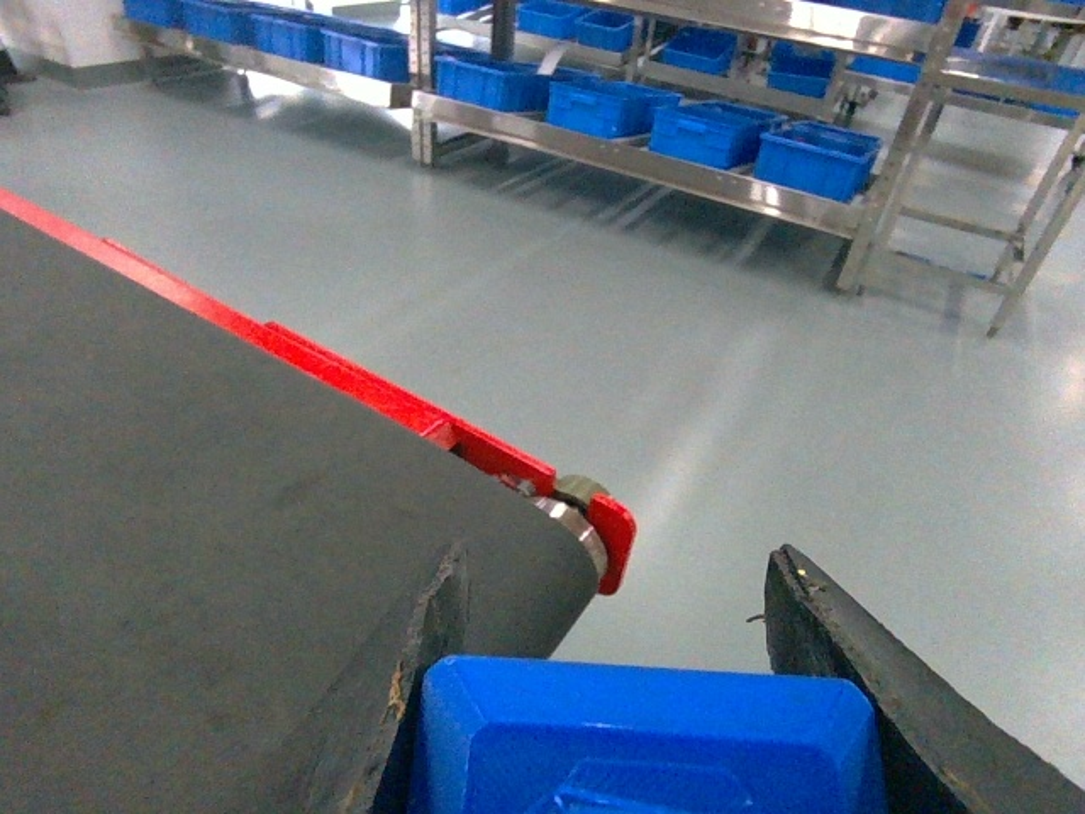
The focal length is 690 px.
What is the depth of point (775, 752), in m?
0.06
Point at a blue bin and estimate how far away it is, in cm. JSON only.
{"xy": [517, 736], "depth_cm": 6.2}
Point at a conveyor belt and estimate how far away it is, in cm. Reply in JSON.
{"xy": [228, 541], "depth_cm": 43.8}
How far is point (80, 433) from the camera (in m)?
0.50
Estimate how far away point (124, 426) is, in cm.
51.4
